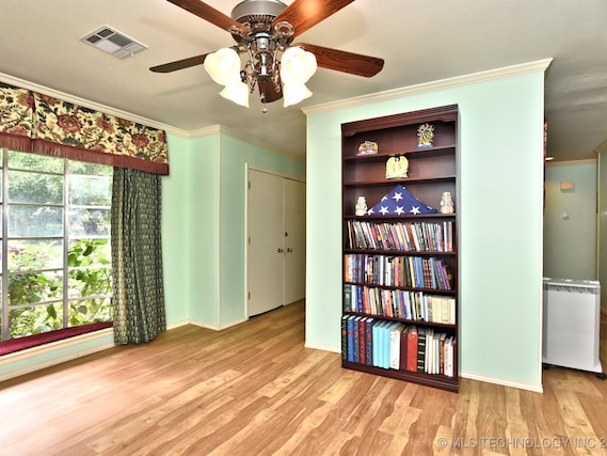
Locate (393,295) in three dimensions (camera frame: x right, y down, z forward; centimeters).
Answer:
(72, 55, 280)

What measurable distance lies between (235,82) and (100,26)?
1.06m

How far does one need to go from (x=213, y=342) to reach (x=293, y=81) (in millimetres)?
2856

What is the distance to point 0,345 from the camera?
8.69ft

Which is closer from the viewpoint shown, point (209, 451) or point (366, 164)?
point (209, 451)

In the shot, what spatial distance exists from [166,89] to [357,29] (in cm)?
168

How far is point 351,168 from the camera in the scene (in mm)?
3192

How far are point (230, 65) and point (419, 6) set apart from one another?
3.65 ft

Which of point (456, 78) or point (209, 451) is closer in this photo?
point (209, 451)

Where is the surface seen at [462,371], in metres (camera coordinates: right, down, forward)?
(1.26, 1.14, 2.78)

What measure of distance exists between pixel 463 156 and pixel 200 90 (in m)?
2.25

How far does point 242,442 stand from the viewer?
75.0 inches

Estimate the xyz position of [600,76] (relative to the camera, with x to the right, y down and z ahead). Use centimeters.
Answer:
(225, -115, 270)

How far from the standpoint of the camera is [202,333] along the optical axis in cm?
379

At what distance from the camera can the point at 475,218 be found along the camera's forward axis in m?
2.75

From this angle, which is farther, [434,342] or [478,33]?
[434,342]

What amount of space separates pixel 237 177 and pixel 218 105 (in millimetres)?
1118

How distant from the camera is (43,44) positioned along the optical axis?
6.98ft

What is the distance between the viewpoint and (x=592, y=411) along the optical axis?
2278 mm

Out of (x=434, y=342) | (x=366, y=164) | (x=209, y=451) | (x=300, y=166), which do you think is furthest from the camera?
(x=300, y=166)

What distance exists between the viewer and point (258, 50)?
1.55 meters

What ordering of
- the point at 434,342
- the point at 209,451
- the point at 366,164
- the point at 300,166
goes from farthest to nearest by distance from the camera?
the point at 300,166, the point at 366,164, the point at 434,342, the point at 209,451

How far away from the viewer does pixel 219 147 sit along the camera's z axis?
3947 millimetres
